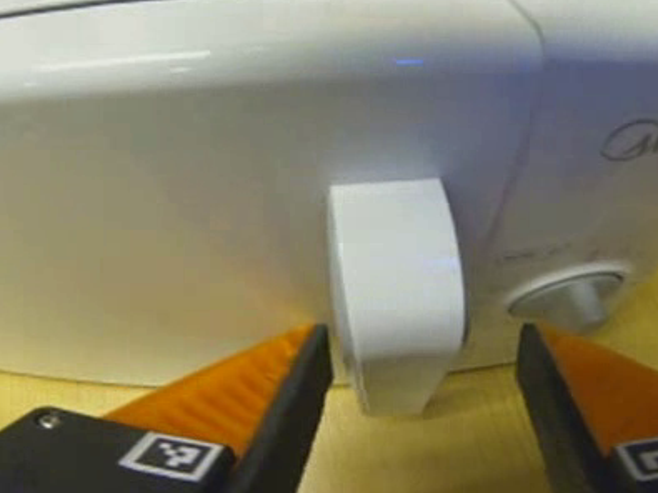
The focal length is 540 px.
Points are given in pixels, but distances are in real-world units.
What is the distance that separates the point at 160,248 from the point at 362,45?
0.248ft

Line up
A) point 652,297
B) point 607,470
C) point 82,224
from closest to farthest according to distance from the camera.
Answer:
point 607,470 → point 82,224 → point 652,297

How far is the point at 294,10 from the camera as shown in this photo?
0.082 metres

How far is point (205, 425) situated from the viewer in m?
0.100

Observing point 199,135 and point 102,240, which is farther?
point 102,240

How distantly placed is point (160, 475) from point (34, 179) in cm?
7.0

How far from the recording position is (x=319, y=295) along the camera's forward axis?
14.8 cm

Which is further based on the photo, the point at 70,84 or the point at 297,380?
the point at 297,380

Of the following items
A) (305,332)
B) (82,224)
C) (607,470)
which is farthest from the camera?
(305,332)

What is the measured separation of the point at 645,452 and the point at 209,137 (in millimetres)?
94

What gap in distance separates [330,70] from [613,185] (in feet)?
0.248

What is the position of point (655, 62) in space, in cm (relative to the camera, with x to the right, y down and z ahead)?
(5.9, -3.6, 7.7)

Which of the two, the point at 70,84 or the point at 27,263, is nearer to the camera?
the point at 70,84

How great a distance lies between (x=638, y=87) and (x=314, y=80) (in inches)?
2.39

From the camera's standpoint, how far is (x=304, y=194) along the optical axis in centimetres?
10.6

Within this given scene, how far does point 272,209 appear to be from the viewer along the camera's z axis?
0.364ft

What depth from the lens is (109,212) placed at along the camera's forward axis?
0.363 ft

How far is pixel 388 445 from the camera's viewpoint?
24.8cm

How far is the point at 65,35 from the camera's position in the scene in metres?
0.082

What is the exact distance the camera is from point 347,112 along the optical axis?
8.6 cm

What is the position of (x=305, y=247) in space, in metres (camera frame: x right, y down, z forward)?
(-0.006, 0.000, 0.125)

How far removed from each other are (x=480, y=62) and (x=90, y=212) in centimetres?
8.8

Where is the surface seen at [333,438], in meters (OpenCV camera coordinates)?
(-0.001, 0.110, 0.252)
